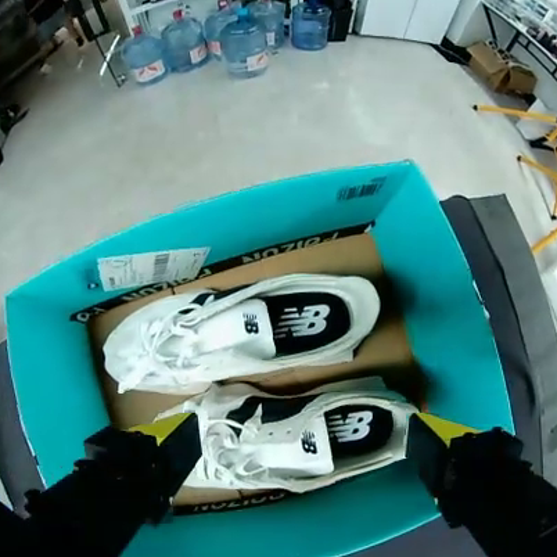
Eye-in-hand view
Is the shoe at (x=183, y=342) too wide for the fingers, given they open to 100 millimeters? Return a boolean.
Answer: false
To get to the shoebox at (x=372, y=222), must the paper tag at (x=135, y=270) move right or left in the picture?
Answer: right
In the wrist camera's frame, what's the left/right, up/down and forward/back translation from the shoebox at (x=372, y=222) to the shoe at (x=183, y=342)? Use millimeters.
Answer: 184 millimeters to the left; 131 millimeters down; 82 millimeters back
